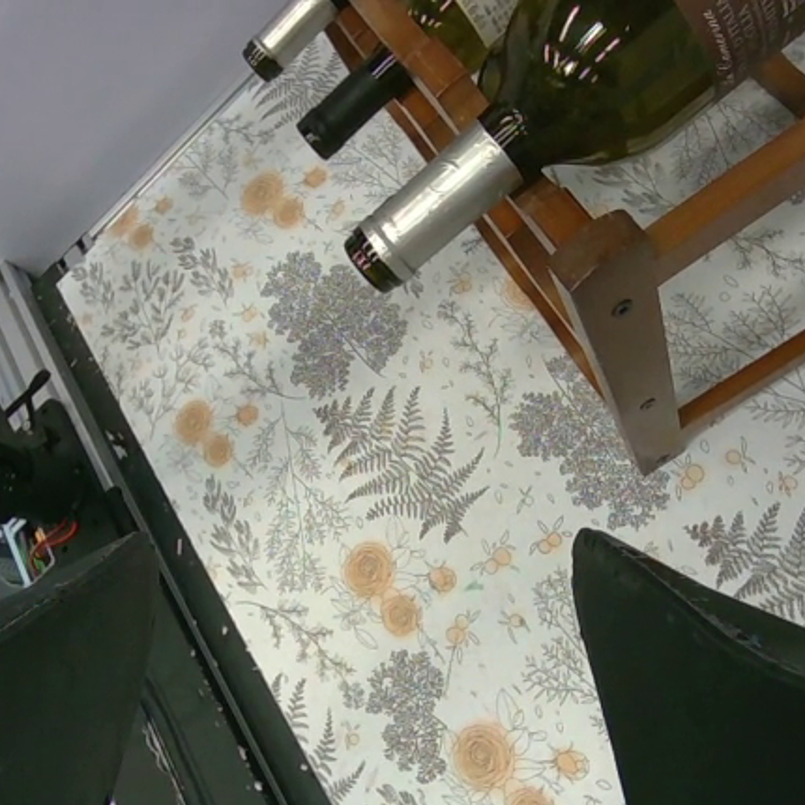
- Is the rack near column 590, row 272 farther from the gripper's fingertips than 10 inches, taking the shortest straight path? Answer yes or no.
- no
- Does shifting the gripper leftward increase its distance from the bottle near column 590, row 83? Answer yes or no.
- yes
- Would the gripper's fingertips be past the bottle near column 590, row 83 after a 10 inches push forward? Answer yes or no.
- yes
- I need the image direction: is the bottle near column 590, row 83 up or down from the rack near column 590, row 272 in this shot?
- up
